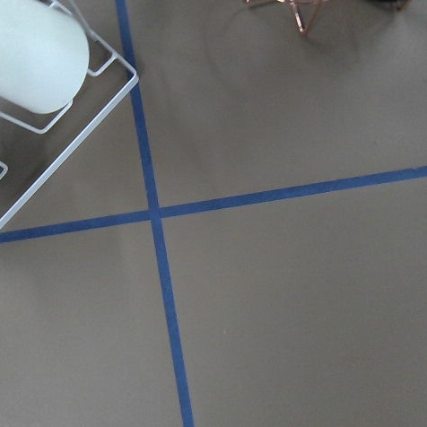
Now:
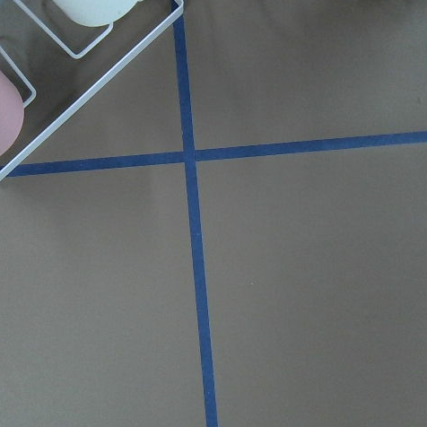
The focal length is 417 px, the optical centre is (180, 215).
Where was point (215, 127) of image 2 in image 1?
[177, 185]
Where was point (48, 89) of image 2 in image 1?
[19, 163]
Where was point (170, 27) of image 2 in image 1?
[128, 95]
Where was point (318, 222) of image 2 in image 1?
[283, 269]
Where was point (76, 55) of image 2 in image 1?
[41, 130]
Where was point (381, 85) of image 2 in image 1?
[336, 131]
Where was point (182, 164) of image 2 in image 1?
[148, 222]
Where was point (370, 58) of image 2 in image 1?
[322, 106]
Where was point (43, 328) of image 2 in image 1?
[28, 387]
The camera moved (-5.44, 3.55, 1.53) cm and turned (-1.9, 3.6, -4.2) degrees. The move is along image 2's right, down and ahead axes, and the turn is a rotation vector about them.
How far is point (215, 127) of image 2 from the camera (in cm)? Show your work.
Same point in image 1: (177, 185)
Lens distortion: small
Without the rotation = (177, 185) rotated by (1.9, -3.6, 4.2) degrees = (153, 170)
Parallax in x = 153 - 215 = -62 px
Pixels from centre = 153 - 180 = -27 px
Depth = (focal length * move right - pixels from centre * move ahead) / parallax = (417 * (-5.44) - (-27) * 1.53) / (-62) = (-2268.48 - (-41.31)) / (-62) = -2227.17 / (-62) = 35.9 cm
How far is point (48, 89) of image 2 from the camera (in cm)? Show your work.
Same point in image 1: (19, 163)
Lens distortion: small
Without the rotation = (19, 163) rotated by (1.9, -3.6, 4.2) degrees = (-8, 134)
Parallax in x = -8 - 48 = -56 px
Pixels from centre = -8 - 180 = -188 px
Depth = (focal length * move right - pixels from centre * move ahead) / parallax = (417 * (-5.44) - (-188) * 1.53) / (-56) = (-2268.48 - (-287.64)) / (-56) = -1980.84 / (-56) = 35.4 cm
